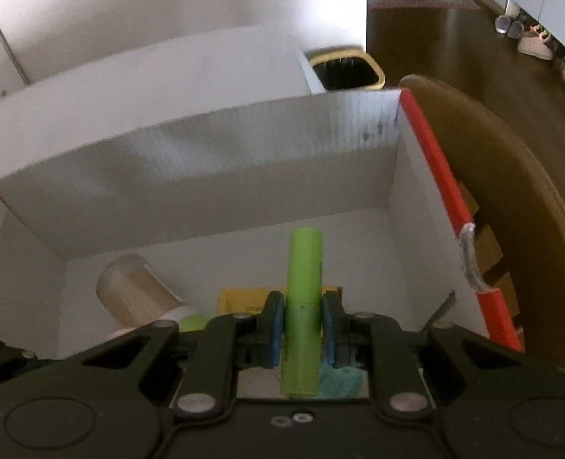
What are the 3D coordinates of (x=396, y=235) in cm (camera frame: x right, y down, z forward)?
(7.5, 0.4, 22.6)

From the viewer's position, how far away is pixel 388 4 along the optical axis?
1.951m

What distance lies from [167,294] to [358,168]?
0.452ft

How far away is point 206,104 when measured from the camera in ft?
1.074

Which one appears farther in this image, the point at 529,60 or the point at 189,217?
the point at 529,60

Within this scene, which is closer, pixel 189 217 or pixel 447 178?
pixel 447 178

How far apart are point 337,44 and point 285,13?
0.195m

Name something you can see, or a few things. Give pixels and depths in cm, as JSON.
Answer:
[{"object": "lime-green plastic cylinder", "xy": [304, 302], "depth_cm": 12.6}]

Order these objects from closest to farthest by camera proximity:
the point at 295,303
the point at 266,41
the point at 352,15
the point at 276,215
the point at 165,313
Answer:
the point at 295,303 < the point at 165,313 < the point at 276,215 < the point at 266,41 < the point at 352,15

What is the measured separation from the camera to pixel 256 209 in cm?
23.8

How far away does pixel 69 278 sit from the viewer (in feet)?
0.809

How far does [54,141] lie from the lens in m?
0.354

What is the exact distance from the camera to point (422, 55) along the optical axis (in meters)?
1.606

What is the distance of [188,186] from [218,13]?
0.855 meters

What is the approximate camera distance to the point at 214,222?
0.244 m

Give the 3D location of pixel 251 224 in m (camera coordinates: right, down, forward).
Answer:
(-0.022, -0.003, 0.249)

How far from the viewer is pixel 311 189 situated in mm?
228

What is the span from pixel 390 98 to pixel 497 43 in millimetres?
2128
